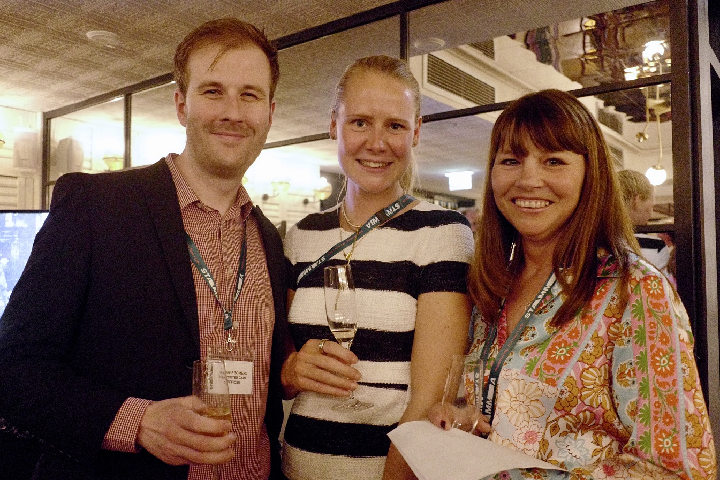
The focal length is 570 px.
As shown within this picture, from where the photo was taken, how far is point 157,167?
162 cm

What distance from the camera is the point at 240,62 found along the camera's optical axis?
5.46 ft

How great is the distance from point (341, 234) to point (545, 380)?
0.70 meters

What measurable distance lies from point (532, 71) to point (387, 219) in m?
2.03

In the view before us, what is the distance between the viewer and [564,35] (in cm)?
322

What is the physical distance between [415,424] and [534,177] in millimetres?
670

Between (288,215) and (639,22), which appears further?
(288,215)

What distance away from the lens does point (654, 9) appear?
107 inches

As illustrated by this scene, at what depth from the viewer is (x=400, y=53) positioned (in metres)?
3.83

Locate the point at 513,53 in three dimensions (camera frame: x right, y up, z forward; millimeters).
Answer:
(937, 1136, 3491)

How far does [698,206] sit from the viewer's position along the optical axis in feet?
7.97

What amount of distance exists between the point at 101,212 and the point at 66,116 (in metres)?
6.40

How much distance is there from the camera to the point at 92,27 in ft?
14.6

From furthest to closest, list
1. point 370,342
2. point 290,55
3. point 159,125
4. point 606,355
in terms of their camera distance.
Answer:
point 159,125, point 290,55, point 370,342, point 606,355

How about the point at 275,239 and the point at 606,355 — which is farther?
the point at 275,239

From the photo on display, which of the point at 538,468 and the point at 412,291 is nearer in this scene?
the point at 538,468

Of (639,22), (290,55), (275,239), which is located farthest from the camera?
(290,55)

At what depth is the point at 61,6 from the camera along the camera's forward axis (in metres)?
4.10

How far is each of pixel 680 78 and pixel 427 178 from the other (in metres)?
1.22

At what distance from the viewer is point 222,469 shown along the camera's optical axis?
1493mm

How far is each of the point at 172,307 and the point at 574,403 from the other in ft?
3.17

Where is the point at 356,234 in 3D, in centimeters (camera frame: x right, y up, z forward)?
(-1, 2, 163)

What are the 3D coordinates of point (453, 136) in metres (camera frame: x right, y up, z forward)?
(0.57, 0.63, 3.47)
